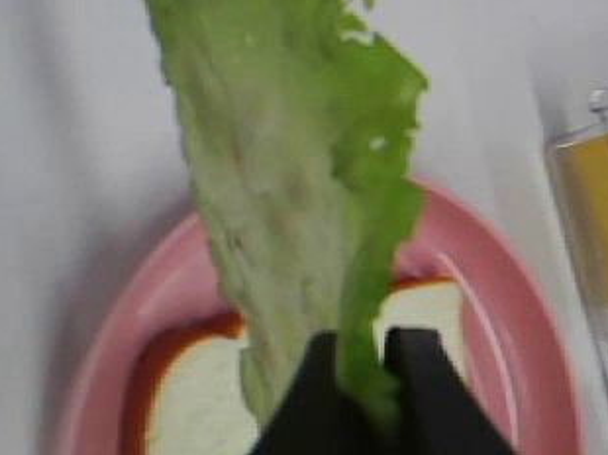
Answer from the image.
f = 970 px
Q: What's the distance from my viewpoint to pixel [414, 355]? (Unit: cm) No need to be exact. Write numbers in words.
A: eleven centimetres
Q: Let me know the depth of pixel [18, 28]. (Unit: cm) No need to be exact. Write numbers in words.
A: thirty-three centimetres
Q: Which object, pixel [591, 330] or pixel [436, 197], has more distance to the camera?
A: pixel [591, 330]
